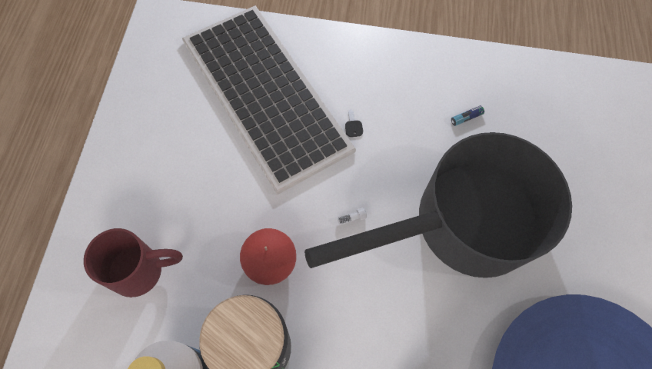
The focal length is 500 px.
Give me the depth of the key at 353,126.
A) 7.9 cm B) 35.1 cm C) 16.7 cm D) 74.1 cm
D) 74.1 cm

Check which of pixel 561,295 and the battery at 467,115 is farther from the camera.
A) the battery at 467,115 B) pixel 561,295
A) the battery at 467,115

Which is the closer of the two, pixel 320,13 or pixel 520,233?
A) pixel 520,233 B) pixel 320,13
A) pixel 520,233

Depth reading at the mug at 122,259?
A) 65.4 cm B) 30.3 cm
A) 65.4 cm

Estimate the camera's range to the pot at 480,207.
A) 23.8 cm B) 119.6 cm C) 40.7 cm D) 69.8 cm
D) 69.8 cm

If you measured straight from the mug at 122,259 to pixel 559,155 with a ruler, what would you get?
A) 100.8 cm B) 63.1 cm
B) 63.1 cm

